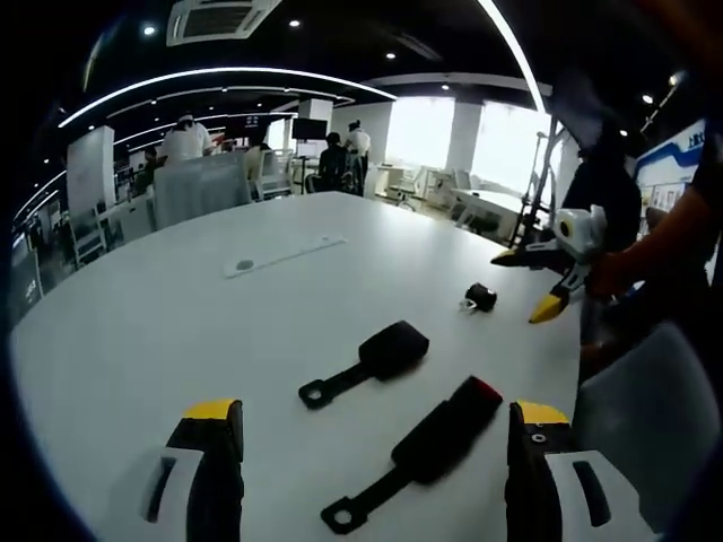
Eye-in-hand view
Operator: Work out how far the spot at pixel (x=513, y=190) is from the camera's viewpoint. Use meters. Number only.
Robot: 3.545
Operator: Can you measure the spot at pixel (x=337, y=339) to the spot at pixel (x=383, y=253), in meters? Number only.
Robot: 0.279
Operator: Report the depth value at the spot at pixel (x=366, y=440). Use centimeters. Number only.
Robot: 19.1
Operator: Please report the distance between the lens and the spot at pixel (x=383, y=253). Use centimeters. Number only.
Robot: 53.0
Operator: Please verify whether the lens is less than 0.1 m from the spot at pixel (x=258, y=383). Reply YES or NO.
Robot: NO
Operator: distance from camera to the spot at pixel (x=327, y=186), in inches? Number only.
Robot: 106.1
